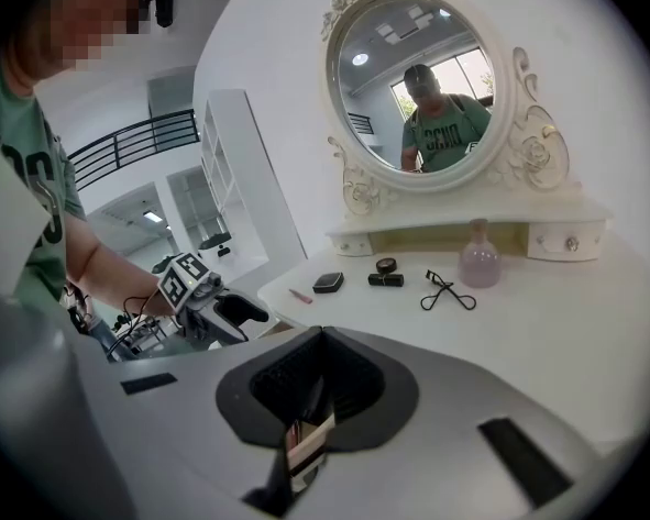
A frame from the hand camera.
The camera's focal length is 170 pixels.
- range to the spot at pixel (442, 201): 0.38 m
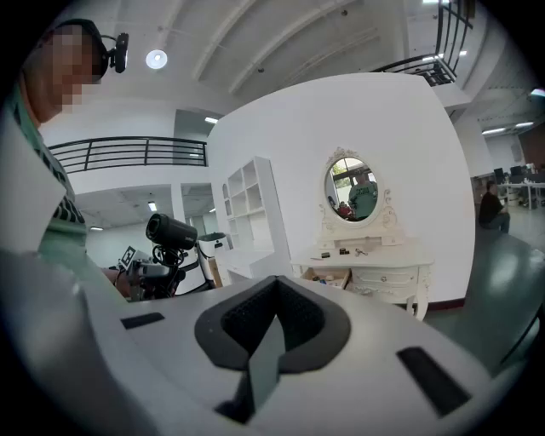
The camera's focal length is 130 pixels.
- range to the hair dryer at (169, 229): 0.25 m
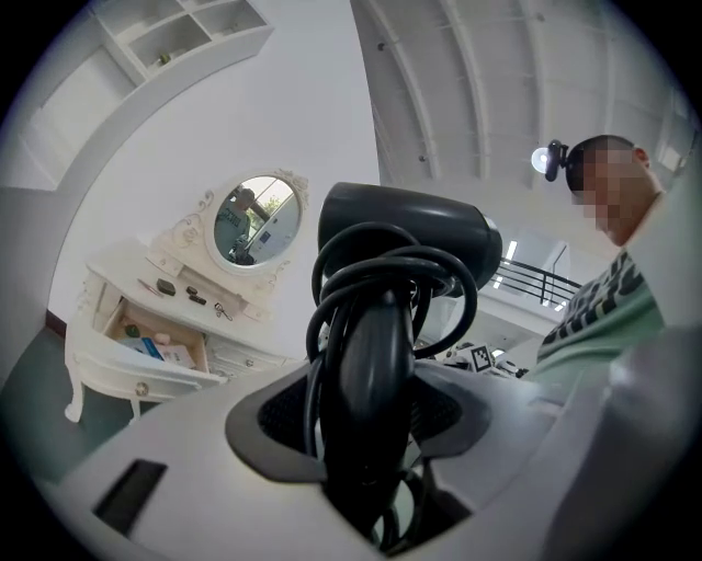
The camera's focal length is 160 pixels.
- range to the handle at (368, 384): 0.08 m
